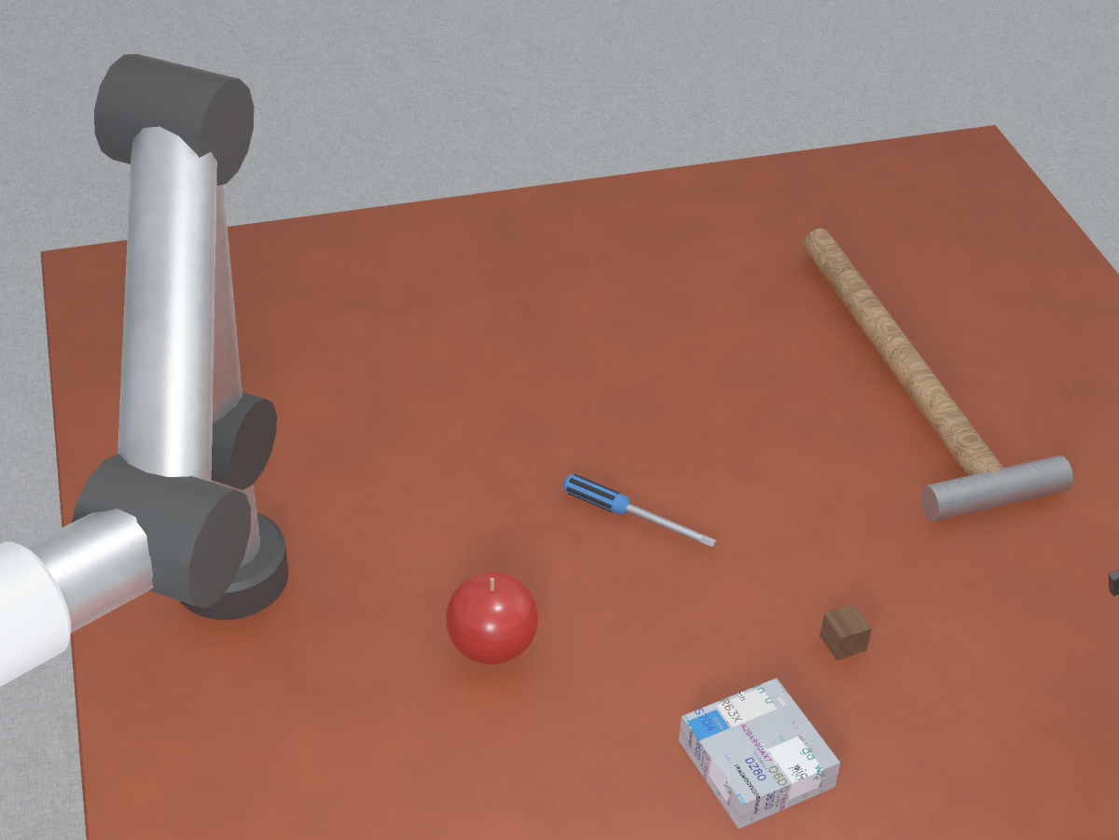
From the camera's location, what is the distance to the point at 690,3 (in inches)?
142.62

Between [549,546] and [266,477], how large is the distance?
218mm

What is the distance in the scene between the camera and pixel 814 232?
145.1 centimetres

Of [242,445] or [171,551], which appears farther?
[242,445]

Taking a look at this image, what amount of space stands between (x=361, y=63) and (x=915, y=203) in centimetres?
207.6

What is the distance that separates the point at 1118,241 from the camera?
119.30 inches

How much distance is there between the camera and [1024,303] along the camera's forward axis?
1.427 meters

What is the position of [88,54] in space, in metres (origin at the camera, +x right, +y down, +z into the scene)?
(-0.943, -0.730, 3.402)

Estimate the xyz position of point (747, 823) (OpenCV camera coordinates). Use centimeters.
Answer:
(11.5, 24.6, 103.6)

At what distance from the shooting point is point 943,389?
4.286 ft

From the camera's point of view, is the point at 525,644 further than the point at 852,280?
No

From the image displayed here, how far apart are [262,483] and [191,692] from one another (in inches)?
7.66

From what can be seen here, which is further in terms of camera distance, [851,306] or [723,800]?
[851,306]

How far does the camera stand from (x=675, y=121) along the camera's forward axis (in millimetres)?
3279

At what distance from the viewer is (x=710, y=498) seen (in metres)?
1.246

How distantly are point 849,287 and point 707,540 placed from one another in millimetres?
308

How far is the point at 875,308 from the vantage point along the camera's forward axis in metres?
1.376

